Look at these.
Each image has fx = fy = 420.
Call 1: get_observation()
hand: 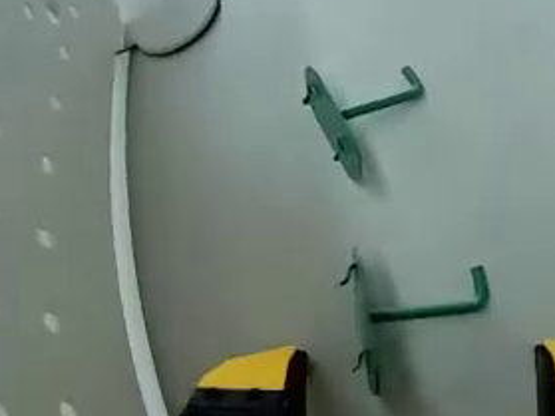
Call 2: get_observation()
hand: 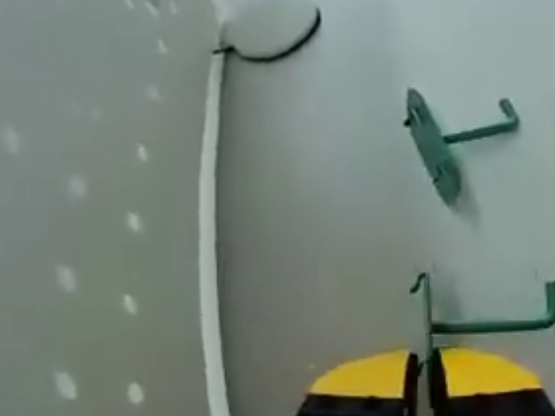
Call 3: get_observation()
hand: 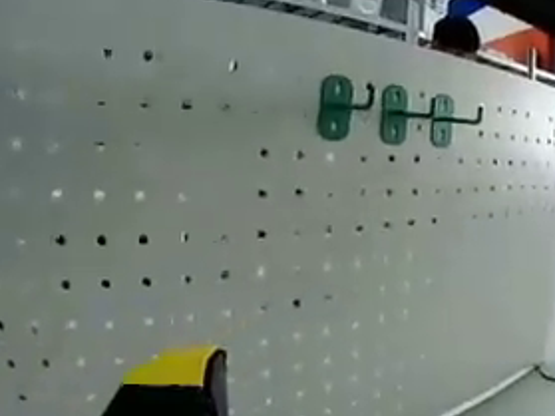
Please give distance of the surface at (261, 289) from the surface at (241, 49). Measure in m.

0.153 meters

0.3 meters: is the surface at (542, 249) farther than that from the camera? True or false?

true

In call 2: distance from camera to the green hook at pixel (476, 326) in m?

0.124 meters

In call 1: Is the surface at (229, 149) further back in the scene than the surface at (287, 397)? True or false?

true

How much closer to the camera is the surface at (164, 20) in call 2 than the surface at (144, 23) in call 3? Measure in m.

0.052 meters

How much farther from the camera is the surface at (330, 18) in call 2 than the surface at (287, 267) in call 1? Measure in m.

0.058 meters

